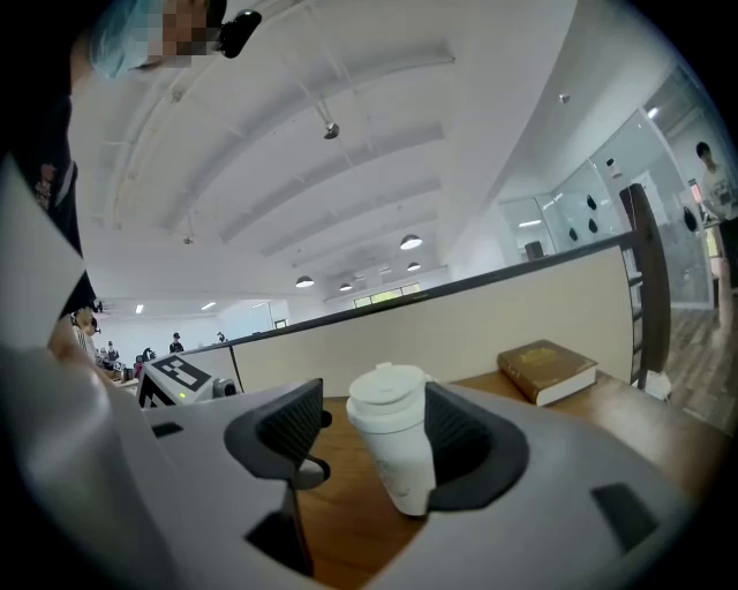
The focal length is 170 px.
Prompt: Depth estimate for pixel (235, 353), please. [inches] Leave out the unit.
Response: 28.0

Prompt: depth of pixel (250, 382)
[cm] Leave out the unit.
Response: 67.9

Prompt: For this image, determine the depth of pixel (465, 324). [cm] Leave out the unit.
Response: 46.2

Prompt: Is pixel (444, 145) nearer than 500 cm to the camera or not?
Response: yep

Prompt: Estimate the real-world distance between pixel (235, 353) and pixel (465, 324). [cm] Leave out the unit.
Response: 99.9

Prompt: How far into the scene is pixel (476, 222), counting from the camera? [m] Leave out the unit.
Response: 3.042

